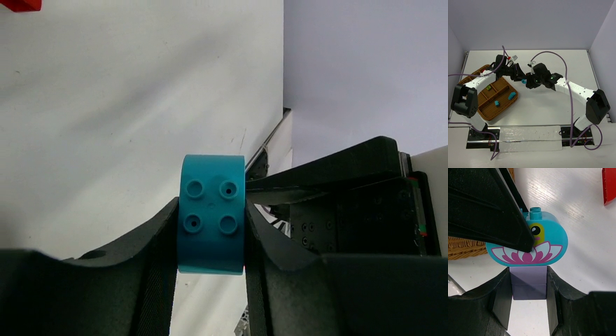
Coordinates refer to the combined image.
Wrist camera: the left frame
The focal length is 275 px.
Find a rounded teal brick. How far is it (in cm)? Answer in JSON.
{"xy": [212, 231], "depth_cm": 12.4}
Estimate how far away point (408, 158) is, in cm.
15.1
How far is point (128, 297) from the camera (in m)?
0.063
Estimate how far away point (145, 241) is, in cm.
8.7
